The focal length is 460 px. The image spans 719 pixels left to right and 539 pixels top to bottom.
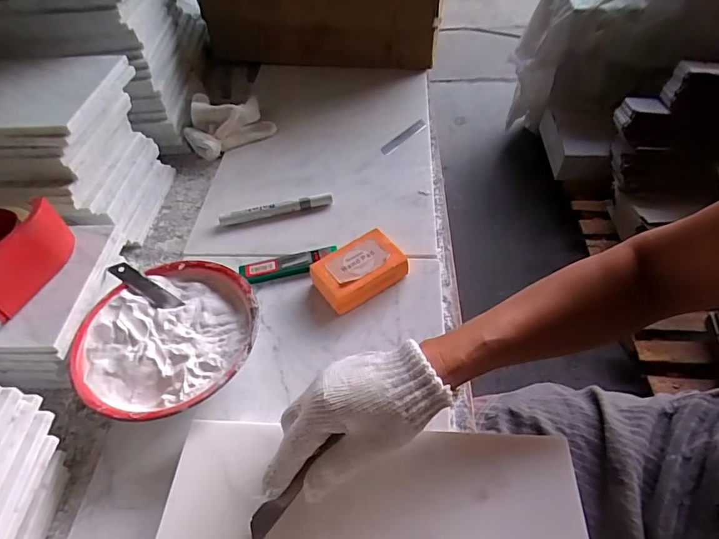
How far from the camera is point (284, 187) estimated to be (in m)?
0.621

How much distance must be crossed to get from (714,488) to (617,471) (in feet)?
0.246

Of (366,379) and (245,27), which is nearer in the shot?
(366,379)

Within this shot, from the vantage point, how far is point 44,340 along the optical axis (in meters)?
0.412

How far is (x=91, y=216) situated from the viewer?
0.525m

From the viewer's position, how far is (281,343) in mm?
468

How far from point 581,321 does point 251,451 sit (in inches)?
10.92

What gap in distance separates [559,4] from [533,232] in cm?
70.9

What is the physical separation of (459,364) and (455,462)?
83mm

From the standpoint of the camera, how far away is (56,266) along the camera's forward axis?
0.463 meters

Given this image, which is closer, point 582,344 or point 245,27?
point 582,344

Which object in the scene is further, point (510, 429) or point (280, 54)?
point (280, 54)

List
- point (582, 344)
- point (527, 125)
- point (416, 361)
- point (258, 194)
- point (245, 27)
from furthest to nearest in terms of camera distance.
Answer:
1. point (527, 125)
2. point (245, 27)
3. point (258, 194)
4. point (582, 344)
5. point (416, 361)

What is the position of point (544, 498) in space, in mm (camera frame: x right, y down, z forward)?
(135, 168, 338)

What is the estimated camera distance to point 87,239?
48.9cm

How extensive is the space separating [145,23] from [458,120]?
1.400 metres

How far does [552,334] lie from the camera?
353 mm

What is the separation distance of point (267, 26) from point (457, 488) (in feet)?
2.584

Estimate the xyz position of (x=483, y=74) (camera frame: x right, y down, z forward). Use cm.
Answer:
(54.7, -86.1, 203.6)

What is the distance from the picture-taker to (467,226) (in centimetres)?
160.0

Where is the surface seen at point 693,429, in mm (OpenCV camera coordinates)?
(303, 145, 418)

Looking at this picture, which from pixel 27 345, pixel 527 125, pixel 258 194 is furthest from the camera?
pixel 527 125

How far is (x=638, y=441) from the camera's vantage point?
1.400 feet
